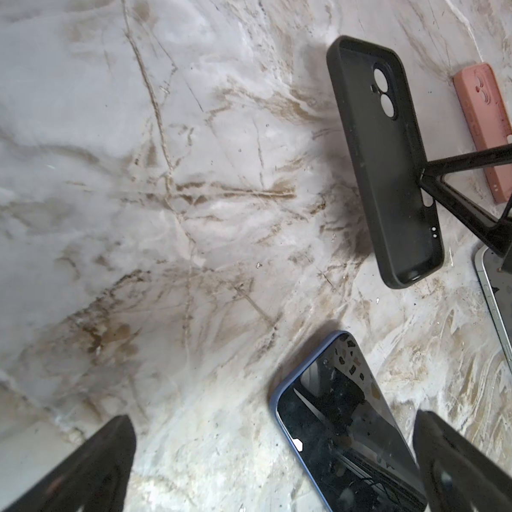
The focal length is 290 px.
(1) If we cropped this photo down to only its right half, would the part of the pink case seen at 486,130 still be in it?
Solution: yes
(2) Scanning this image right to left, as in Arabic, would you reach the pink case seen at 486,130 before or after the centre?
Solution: before
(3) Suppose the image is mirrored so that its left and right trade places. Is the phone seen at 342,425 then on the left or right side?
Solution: left
